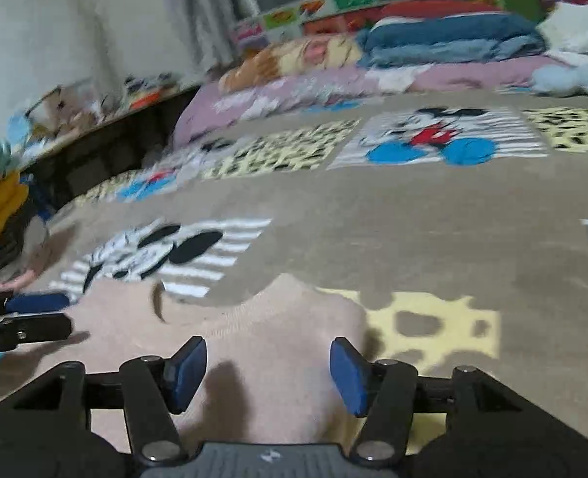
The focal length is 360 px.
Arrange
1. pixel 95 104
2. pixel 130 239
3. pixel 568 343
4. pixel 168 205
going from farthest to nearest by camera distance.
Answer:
1. pixel 95 104
2. pixel 168 205
3. pixel 130 239
4. pixel 568 343

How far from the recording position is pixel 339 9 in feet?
4.246

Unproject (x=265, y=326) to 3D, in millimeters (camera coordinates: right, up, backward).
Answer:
(-14, -42, -170)

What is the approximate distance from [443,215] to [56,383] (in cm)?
30.1

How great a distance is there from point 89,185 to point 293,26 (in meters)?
1.380

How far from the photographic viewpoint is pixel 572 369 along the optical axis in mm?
133

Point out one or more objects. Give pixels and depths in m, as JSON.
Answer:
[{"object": "sweater", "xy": [273, 321], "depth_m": 0.172}]

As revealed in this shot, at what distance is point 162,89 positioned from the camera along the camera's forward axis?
1.626m

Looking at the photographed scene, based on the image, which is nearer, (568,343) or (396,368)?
(396,368)

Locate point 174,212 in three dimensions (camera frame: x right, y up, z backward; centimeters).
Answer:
(-17.7, 4.1, -52.1)

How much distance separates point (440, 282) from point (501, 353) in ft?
0.238

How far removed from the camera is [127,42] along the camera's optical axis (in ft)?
5.793

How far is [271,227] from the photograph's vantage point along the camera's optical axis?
36.7 centimetres

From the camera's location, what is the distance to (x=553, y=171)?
309 mm

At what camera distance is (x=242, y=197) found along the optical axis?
47.9 cm

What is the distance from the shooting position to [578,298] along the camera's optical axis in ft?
0.553

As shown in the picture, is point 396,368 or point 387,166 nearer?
point 396,368

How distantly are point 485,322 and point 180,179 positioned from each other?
64.3 cm
